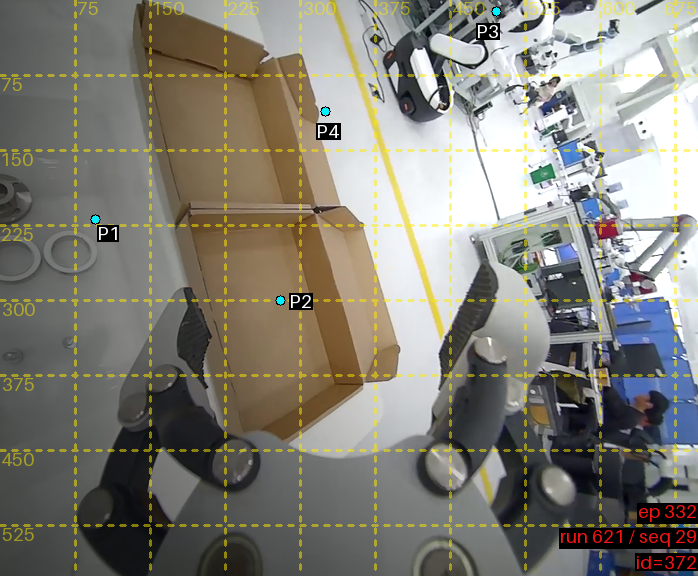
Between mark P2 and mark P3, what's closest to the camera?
mark P2

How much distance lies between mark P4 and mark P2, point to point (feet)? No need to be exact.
~6 feet

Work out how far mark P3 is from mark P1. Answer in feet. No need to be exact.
~14 feet

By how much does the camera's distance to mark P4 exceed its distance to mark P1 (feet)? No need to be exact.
~5 feet

